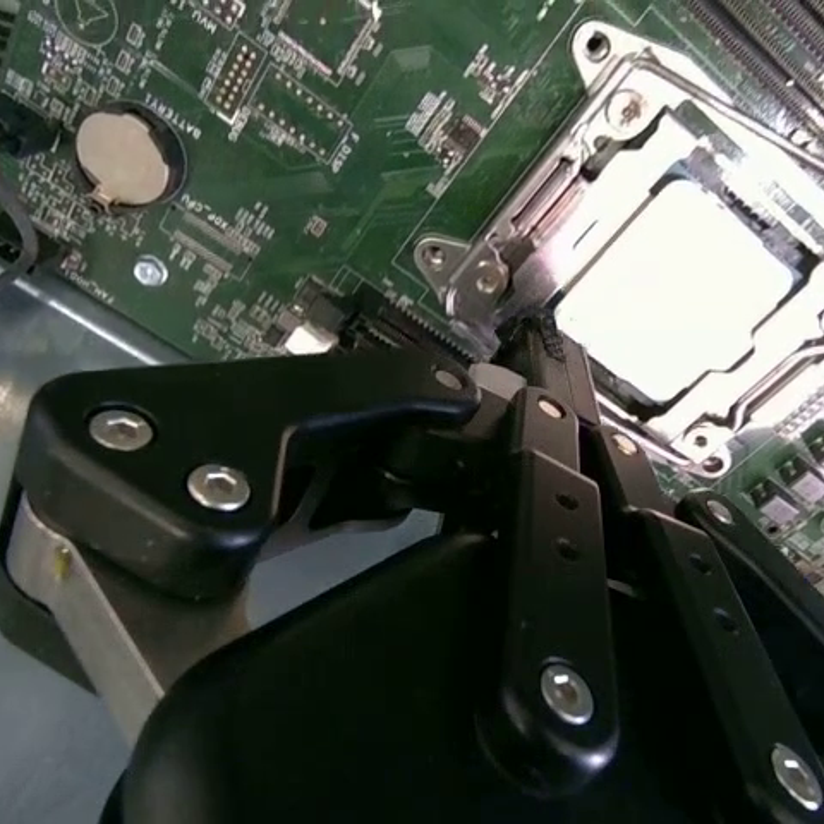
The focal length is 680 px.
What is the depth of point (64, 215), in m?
0.160
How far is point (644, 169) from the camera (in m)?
0.142
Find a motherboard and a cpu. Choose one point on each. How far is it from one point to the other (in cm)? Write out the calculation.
Motherboard: at (340, 105), depth ≈ 14.5 cm
Cpu: at (680, 282), depth ≈ 15.3 cm
Offset across the image ≈ 8.3 cm
Depth offset = 15.3 - 14.5 = 0.8 cm
Distance = sqrt(offset across the image^2 + depth offset^2) = sqrt(8.3^2 + 0.8^2) = 8.3 cm
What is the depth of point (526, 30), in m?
0.135
